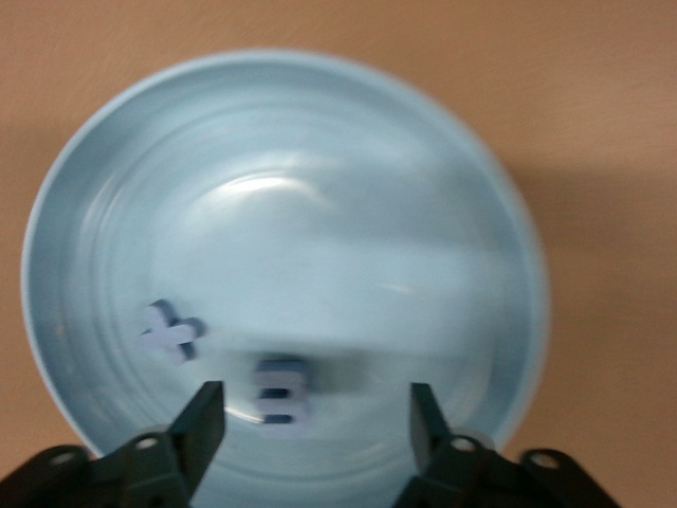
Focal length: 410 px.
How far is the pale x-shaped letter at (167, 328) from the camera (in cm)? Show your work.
Physical size ≈ 2.2 cm
Opposite edges: (147, 319), (194, 342)
Size in pixels = √((194 - 147)² + (342 - 319)²) = 52 px
Distance = focal length × physical size / size in pixels = 410 × 2.2 / 52 = 17.3 cm
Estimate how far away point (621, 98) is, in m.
0.152
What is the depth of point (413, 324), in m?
0.175
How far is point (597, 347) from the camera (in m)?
0.178
